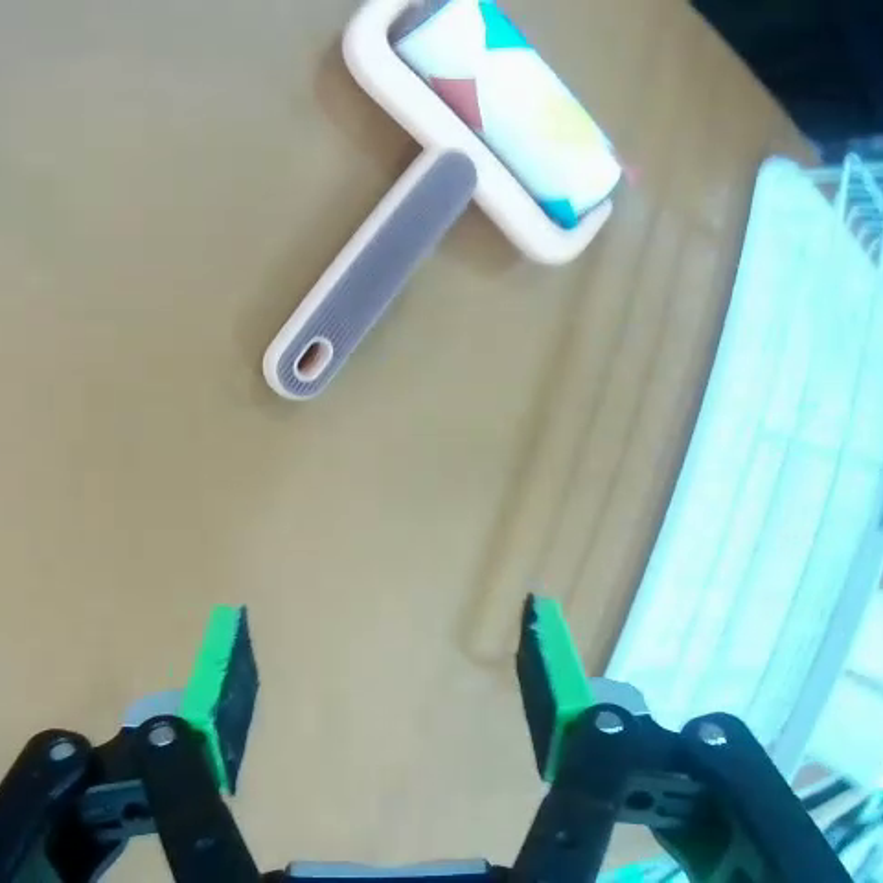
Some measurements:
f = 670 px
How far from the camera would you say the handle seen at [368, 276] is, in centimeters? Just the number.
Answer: 24.8
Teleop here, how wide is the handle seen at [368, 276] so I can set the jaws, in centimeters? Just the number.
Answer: 2.7
